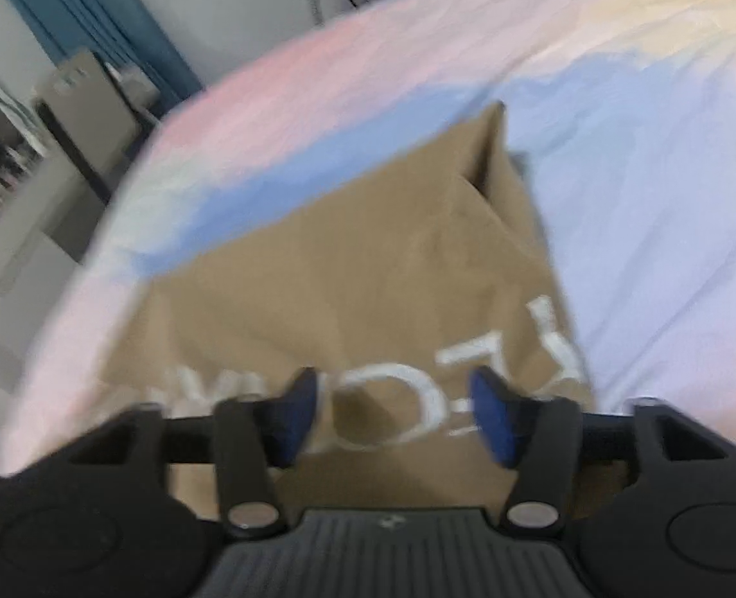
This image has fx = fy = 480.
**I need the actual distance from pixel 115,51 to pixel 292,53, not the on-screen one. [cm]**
144.9 cm.

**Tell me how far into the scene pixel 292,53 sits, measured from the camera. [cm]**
59.3 cm.

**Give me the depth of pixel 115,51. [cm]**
152.1 cm.

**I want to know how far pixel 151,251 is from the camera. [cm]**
44.2 cm.

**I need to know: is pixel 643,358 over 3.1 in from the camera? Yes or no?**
Yes.

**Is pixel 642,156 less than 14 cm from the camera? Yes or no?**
No.

